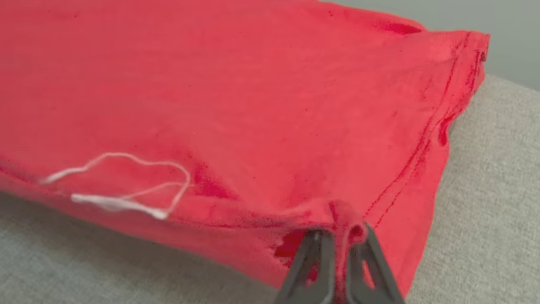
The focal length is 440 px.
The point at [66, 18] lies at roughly 278 mm from the camera.
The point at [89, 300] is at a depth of 180 mm.
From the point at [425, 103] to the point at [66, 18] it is 215 mm.
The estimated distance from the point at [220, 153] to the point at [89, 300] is 80 mm.
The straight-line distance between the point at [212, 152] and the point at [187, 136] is 16 mm.
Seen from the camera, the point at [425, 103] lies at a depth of 223 mm.
